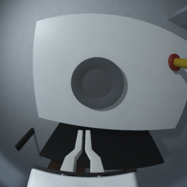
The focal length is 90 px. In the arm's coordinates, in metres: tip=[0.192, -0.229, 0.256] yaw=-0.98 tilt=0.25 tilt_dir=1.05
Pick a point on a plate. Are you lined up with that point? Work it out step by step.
Plate: pixel (97, 83)
Going straight down, the gripper lands at: (96, 84)
Error right in the image ~ 0.006 m
Error up in the image ~ 0.004 m
Image right, in the arm's axes = (cos(yaw), sin(yaw)) = (cos(-0.98), sin(-0.98)) = (0.557, -0.830)
Image up, in the arm's axes = (-sin(yaw), cos(yaw)) = (0.830, 0.557)
Move = error right * image right + error up * image up = 0.006 * (0.557, -0.830) + 0.004 * (0.830, 0.557) = (0.007, -0.003) m
Target = tip + move = (0.192, -0.229) + (0.007, -0.003) = (0.199, -0.232) m
Length of the move = sqrt(0.007**2 + (-0.003)**2) = 0.008 m
Lined up (within 0.02 m)? 0.008 < 0.02, so yes
